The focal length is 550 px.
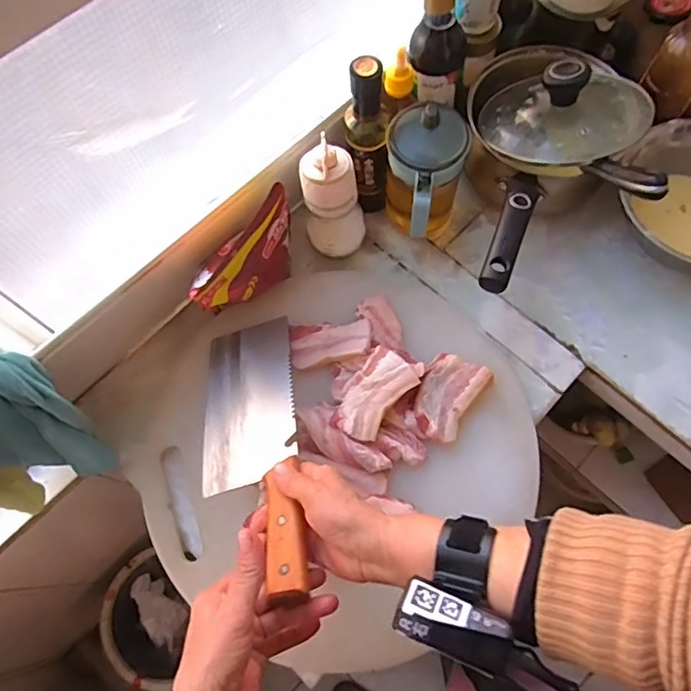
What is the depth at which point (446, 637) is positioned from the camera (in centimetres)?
33.2

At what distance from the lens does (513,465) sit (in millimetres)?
585

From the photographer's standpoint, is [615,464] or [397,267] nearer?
[397,267]

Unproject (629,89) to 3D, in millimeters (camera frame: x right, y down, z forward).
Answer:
(340, -306, 663)

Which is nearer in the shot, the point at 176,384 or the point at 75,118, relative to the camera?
the point at 75,118

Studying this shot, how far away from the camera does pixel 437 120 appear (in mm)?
603

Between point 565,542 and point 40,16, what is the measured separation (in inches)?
20.86

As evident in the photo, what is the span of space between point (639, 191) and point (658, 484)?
1.805ft

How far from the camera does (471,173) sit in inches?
27.93

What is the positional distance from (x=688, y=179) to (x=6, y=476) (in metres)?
0.88

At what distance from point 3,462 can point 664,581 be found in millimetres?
539

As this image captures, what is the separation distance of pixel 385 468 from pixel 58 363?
0.41 metres

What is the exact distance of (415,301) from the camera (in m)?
0.69

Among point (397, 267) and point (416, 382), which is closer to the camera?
point (416, 382)

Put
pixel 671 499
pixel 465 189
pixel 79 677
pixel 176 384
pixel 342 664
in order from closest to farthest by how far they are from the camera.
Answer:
pixel 342 664 → pixel 176 384 → pixel 465 189 → pixel 671 499 → pixel 79 677

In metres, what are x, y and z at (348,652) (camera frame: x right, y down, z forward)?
(0.003, 0.306, 0.553)

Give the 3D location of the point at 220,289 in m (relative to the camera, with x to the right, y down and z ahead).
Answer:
(-0.128, -0.058, 0.570)

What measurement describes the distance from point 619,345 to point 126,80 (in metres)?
0.60

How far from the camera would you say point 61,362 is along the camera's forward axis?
0.67 meters

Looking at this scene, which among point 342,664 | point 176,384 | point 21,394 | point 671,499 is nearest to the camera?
point 21,394

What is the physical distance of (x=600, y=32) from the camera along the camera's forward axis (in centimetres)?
70.6

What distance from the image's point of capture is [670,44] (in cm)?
62.8

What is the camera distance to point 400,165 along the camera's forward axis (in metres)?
0.60
